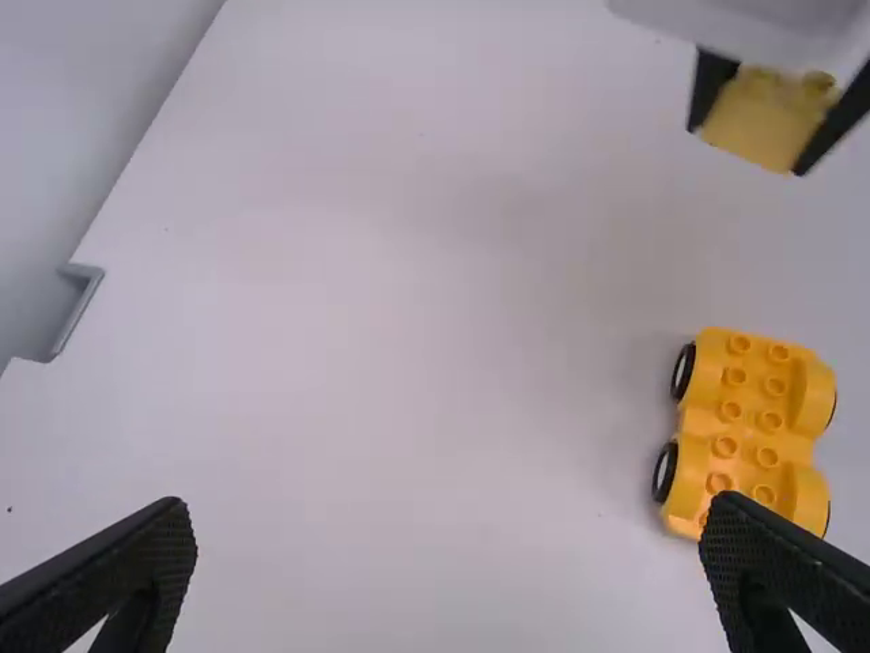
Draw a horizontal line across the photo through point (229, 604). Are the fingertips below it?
no
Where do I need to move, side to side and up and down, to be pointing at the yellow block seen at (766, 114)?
4.0 in to the right / 2.4 in up
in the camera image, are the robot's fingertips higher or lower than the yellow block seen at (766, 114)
lower
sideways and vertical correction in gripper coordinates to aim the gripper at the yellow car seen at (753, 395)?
5.3 in to the right / 2.1 in down
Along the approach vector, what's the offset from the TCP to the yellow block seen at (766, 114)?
~4.5 in
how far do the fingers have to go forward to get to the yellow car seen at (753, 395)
~4.9 in
